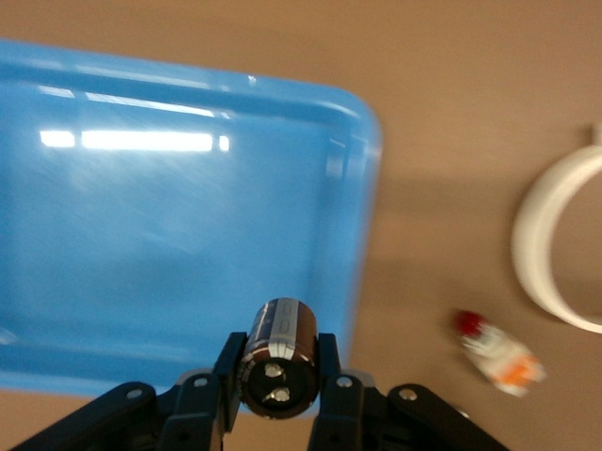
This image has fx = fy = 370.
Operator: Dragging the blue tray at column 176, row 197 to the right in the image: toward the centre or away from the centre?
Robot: toward the centre
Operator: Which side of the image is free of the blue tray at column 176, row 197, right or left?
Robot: right
